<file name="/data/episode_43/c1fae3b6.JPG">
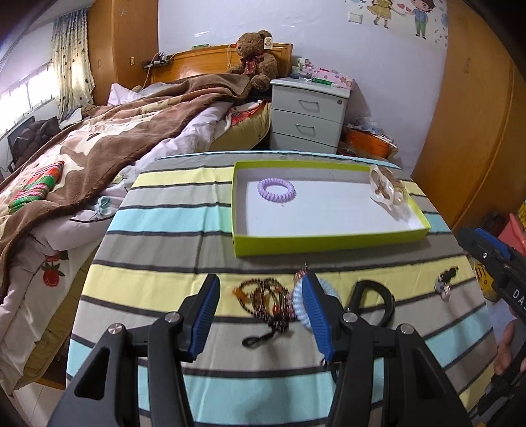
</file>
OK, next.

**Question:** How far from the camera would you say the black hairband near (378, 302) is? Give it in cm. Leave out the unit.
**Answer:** 18.1

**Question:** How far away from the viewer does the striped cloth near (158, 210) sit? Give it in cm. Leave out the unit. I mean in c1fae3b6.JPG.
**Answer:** 26.2

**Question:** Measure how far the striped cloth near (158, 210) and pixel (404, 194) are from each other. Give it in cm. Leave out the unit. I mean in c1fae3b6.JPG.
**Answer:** 36.4

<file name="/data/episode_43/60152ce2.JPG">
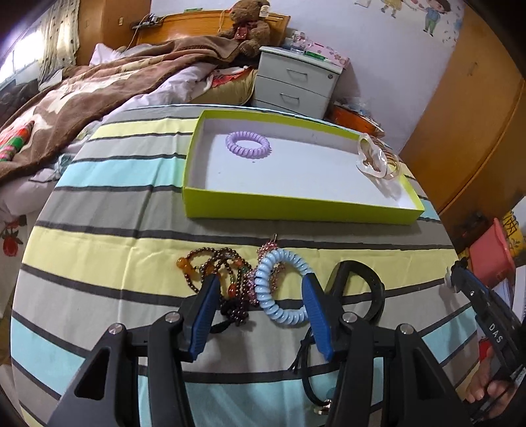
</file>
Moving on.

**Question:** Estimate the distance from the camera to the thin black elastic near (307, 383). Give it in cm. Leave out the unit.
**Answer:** 10.3

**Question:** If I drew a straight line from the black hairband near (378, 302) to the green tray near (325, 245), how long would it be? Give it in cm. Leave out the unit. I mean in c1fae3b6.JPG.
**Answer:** 8.9

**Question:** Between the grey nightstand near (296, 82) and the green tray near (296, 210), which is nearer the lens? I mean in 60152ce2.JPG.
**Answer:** green tray

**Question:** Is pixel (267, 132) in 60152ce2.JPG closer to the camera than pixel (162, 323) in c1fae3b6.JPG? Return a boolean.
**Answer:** False

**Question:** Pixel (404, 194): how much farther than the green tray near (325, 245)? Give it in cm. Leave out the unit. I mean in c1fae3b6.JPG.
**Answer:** 3.6

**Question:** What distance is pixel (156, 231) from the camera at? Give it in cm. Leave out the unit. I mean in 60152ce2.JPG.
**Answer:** 14.9

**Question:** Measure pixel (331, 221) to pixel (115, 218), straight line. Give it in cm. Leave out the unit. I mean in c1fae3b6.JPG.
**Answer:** 31.2

